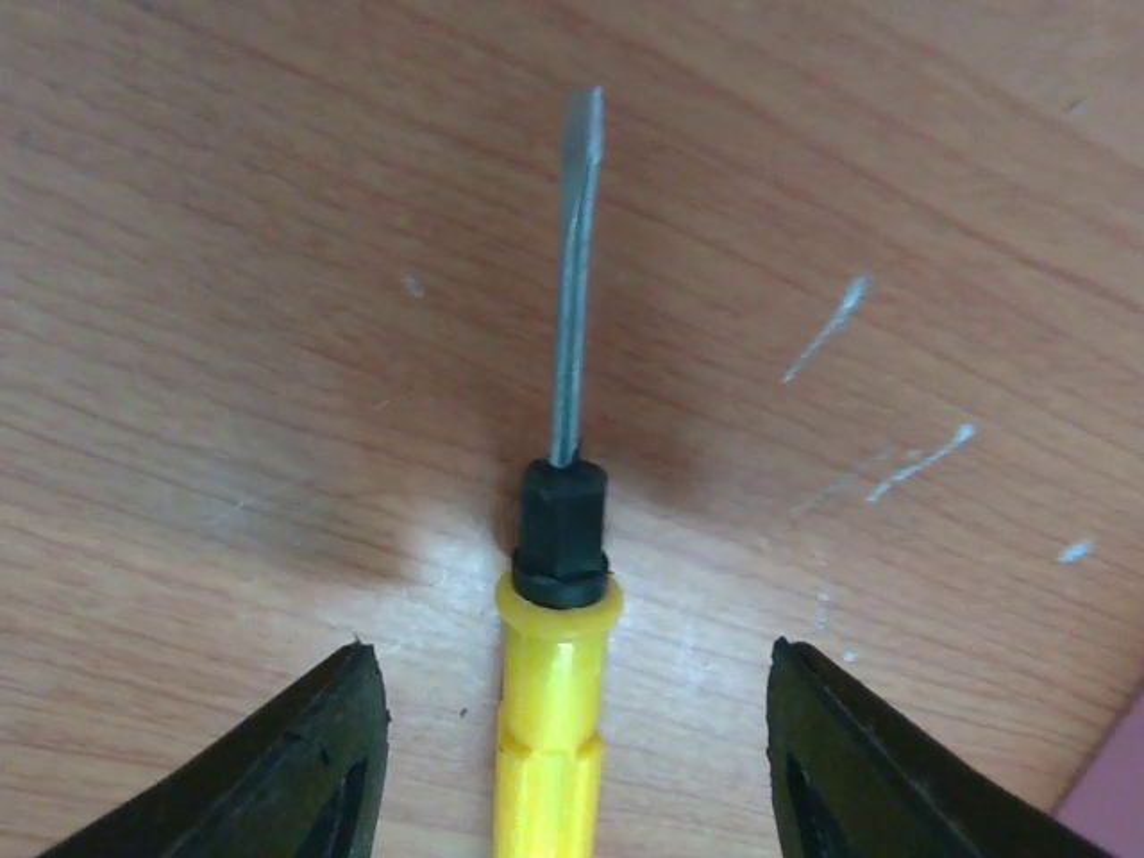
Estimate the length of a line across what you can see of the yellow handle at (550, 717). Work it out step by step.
Actual size ≈ 1.5 cm
Edges: (499, 716), (597, 718)
Size in pixels = √((597 − 499)² + (718 − 716)²) = 98 px
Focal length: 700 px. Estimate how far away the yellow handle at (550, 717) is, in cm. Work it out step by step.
Depth = focal length × actual size ÷ size in pixels = 700 × 1.5 ÷ 98 = 10.7 cm
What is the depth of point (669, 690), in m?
0.12
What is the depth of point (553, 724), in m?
0.10
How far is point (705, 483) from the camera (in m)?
0.11
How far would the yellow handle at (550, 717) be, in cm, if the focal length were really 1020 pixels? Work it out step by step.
Depth = focal length × actual size ÷ size in pixels = 1020 × 1.5 ÷ 98 = 15.6 cm
